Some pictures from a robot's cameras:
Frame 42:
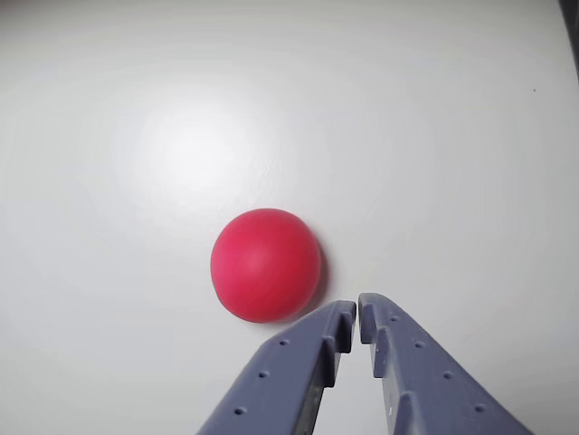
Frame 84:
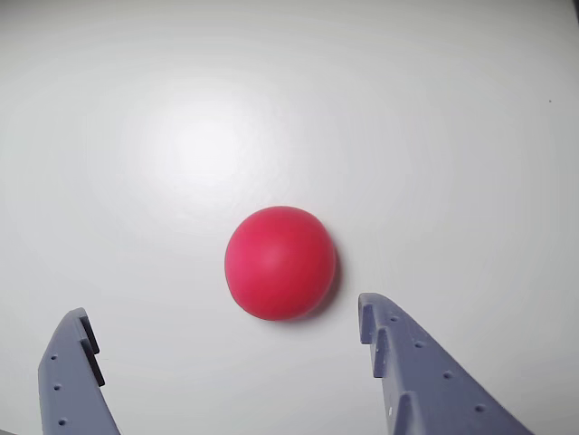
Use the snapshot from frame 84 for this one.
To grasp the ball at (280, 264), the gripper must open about 5.8 centimeters.
